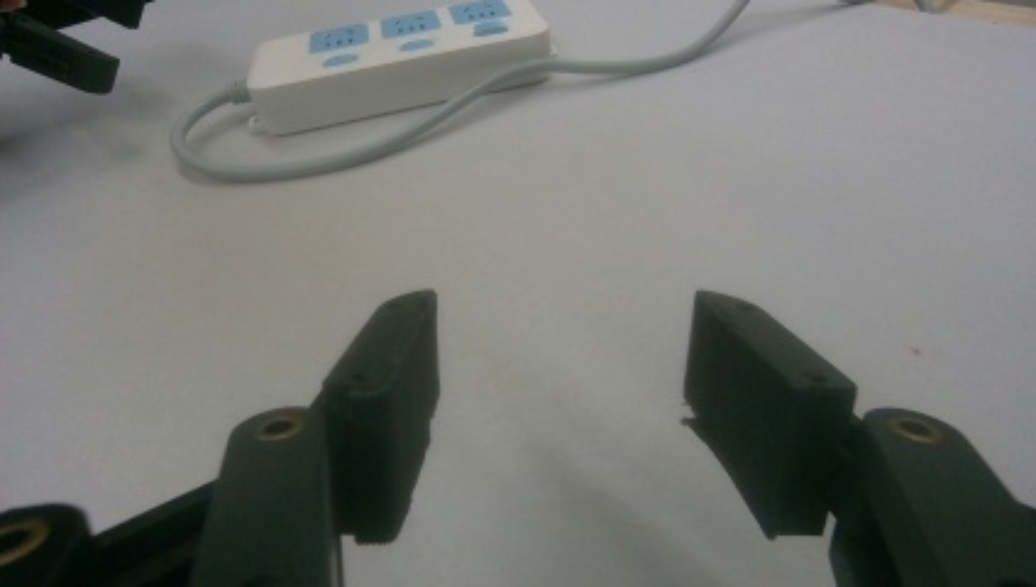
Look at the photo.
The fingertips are 5.7 centimeters off the table.
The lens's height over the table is 14.4 centimeters.
